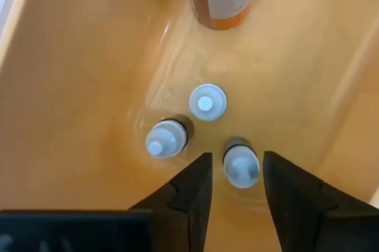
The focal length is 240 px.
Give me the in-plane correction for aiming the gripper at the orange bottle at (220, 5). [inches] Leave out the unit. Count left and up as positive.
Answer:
(+0.4, +2.7)
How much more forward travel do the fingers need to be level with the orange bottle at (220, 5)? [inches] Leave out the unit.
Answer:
0.7
